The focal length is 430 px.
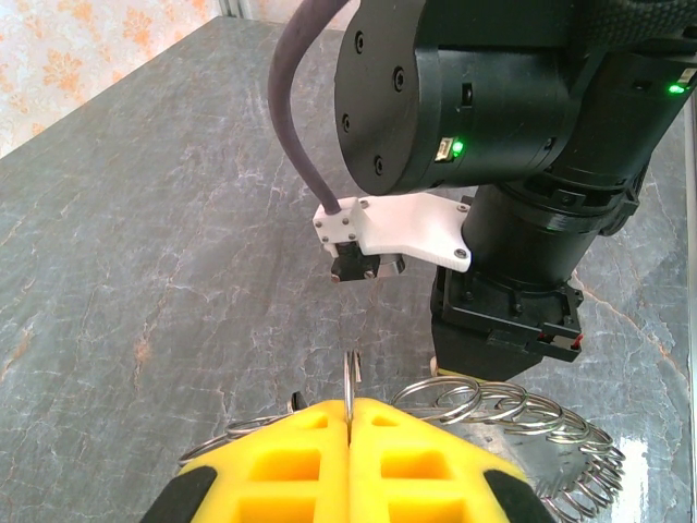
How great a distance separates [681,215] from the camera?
1.214 ft

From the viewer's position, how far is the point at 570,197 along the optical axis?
15.7cm

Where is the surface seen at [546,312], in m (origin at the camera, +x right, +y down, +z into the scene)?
(0.091, 0.022, 0.191)

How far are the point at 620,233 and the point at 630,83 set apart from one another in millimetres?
279

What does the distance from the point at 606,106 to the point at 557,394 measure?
0.207 m

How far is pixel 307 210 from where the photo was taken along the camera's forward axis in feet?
1.334

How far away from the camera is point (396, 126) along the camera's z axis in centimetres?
12.1

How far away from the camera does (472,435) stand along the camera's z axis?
26.0cm

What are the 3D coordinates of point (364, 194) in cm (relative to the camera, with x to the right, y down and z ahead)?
(2.0, -6.6, 41.7)

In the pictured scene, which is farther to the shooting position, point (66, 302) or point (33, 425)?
point (66, 302)

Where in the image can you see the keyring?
(349, 376)

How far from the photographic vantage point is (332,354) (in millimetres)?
309

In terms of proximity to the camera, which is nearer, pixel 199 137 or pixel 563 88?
pixel 563 88

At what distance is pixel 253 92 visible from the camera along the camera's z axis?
1.842ft

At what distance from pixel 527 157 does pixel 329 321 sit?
22.1 cm

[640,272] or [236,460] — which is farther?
[640,272]

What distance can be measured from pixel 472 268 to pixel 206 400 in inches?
7.97

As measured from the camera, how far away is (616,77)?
12.8 cm
